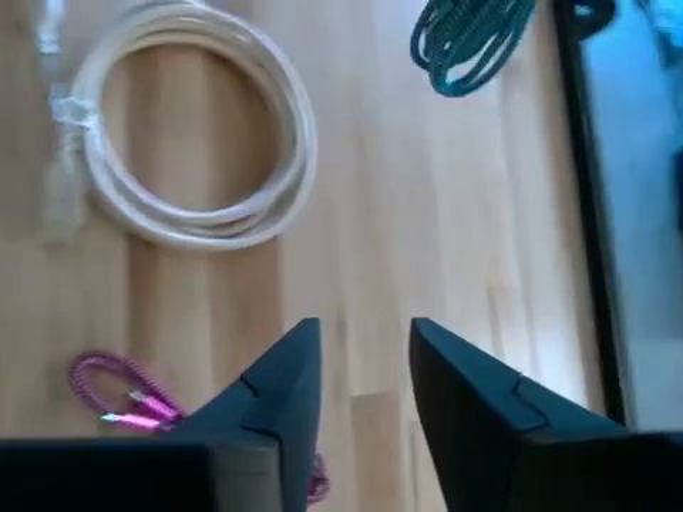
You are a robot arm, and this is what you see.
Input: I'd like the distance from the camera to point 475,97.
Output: roughly 15.7 in
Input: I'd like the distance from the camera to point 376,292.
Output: roughly 12.4 in
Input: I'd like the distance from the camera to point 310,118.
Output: roughly 11.6 in
